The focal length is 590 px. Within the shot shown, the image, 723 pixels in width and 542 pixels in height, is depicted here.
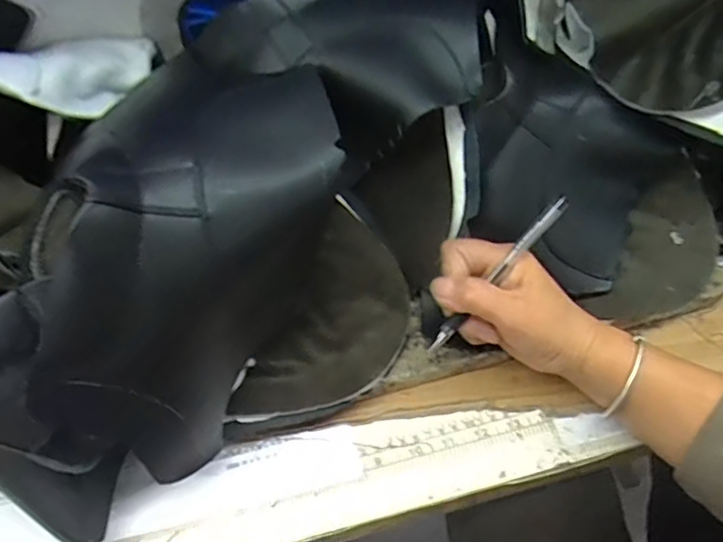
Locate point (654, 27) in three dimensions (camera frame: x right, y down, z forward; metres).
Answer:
(0.206, -0.171, 0.413)

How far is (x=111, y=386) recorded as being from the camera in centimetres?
32.4

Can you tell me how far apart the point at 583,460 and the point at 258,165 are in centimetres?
30.2

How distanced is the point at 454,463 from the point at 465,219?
0.577 feet

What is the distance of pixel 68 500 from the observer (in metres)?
0.38

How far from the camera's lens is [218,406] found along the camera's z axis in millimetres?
407

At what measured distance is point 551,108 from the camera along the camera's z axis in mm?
432

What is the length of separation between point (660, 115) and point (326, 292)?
0.27 metres

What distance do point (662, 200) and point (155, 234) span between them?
0.38m

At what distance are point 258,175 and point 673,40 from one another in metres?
0.31

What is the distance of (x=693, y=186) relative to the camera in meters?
0.47

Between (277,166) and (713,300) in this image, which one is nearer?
(277,166)

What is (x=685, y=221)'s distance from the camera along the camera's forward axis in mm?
470

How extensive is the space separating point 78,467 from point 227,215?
0.17 metres

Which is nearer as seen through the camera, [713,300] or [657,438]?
[657,438]

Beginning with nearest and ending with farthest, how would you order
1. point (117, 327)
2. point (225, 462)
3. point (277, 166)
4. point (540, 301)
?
point (117, 327) → point (277, 166) → point (540, 301) → point (225, 462)

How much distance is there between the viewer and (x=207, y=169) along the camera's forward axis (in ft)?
1.10

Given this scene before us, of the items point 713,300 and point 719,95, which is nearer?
point 719,95

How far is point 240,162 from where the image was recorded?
346 millimetres

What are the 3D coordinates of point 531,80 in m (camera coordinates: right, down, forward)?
(0.124, -0.139, 0.429)

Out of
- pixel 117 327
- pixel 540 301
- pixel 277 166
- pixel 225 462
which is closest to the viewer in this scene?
pixel 117 327

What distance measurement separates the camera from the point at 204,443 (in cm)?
39.8

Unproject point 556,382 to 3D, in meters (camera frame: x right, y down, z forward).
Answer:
(0.147, 0.084, 0.444)
